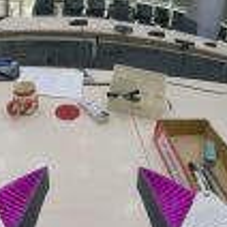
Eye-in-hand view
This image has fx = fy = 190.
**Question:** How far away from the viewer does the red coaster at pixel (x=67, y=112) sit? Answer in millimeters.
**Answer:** 651

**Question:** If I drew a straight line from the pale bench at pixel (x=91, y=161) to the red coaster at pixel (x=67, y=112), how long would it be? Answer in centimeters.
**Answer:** 22.6

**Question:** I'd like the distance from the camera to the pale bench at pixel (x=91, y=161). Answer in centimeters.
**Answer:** 50.3

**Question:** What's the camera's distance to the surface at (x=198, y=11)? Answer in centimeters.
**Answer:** 364.8

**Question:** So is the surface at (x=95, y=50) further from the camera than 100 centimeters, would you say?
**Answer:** yes

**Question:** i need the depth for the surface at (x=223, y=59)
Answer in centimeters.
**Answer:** 215.7

